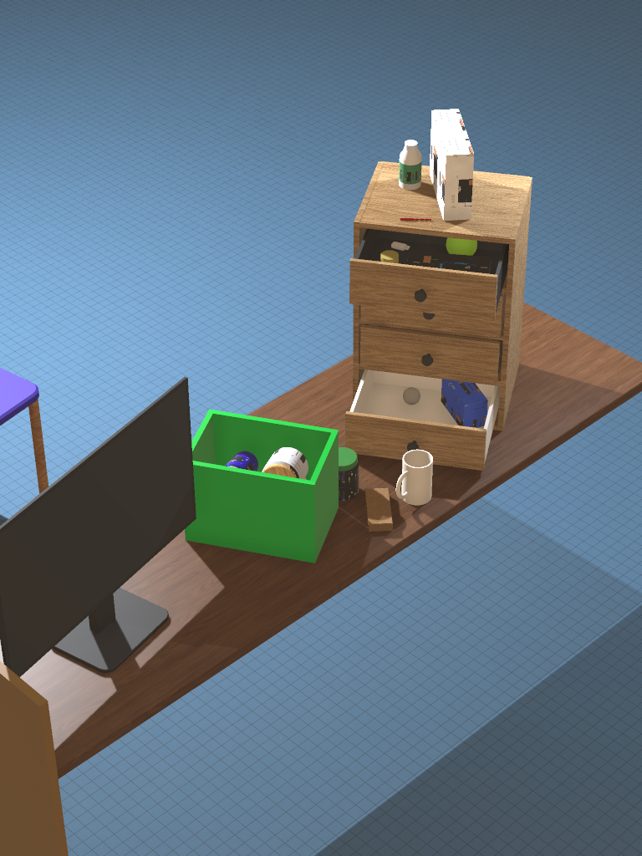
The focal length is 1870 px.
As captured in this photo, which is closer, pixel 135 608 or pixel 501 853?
pixel 135 608

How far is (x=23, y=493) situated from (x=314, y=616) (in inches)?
38.54

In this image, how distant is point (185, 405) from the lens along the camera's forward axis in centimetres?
386.8

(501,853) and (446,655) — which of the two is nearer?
(501,853)

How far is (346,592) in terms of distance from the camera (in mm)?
4977

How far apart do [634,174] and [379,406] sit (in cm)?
259.9

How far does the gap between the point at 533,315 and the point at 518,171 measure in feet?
6.650

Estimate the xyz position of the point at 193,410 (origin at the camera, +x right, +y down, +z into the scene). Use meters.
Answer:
(-0.385, -0.052, 5.630)

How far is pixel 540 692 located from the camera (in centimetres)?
467.5

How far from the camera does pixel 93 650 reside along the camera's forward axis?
152.02 inches

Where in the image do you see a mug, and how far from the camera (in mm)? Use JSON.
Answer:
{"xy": [415, 477], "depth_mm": 4200}

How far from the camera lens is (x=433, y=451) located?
432.3 cm

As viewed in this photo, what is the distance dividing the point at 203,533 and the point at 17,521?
0.706 meters

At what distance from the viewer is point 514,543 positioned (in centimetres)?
513.1

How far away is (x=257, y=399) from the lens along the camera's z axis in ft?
18.609

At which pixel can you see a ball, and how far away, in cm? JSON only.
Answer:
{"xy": [411, 395], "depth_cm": 450.0}

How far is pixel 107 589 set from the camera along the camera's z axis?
12.638 feet

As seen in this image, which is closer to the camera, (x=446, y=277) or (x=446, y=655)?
(x=446, y=277)

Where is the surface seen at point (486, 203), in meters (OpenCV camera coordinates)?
(0.378, -0.514, 4.275)
